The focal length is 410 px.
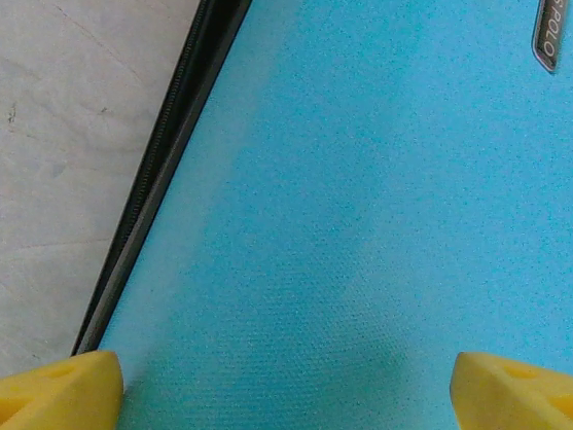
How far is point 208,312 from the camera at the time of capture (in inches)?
3.68

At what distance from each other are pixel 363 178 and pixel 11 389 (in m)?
0.092

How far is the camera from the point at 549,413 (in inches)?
2.47

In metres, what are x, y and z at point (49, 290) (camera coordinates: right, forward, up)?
(-0.144, 0.243, -0.046)

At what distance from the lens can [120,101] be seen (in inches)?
10.99

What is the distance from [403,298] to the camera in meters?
0.113

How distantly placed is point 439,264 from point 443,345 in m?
0.023

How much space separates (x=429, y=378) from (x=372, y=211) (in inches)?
1.94

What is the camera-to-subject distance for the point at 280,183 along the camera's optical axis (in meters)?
0.105

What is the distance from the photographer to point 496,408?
0.246ft

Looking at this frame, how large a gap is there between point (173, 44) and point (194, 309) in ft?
0.873

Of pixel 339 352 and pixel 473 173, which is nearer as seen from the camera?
pixel 339 352

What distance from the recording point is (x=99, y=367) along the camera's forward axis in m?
0.082

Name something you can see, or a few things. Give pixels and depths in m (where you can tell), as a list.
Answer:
- black zipper band [168, 148]
- small dark label [549, 26]
- turquoise shell [372, 231]: 0.113 m

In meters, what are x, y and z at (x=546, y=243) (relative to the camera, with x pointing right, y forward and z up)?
(0.094, 0.145, -0.010)

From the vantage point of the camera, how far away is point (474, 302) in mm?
126

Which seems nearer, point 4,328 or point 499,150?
point 499,150
